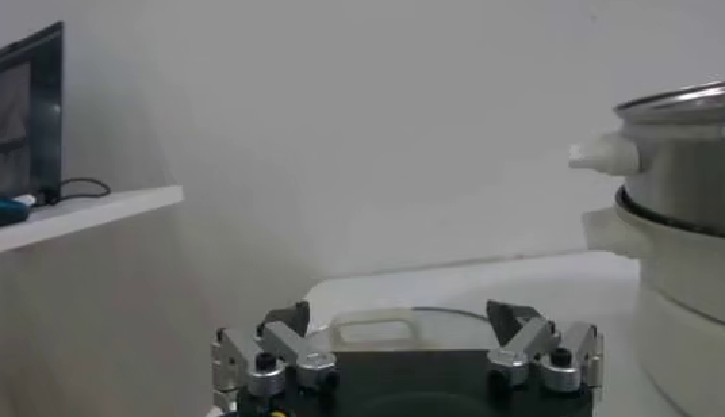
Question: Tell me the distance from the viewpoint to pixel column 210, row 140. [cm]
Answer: 74.4 cm

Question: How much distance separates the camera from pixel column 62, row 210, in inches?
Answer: 18.1 in

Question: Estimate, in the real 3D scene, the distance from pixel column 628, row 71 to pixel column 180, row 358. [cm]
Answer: 89.6 cm

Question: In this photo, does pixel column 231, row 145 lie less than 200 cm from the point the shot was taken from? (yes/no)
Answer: yes

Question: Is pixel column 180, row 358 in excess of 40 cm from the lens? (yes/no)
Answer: yes

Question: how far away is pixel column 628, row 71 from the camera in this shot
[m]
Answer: 0.579 m

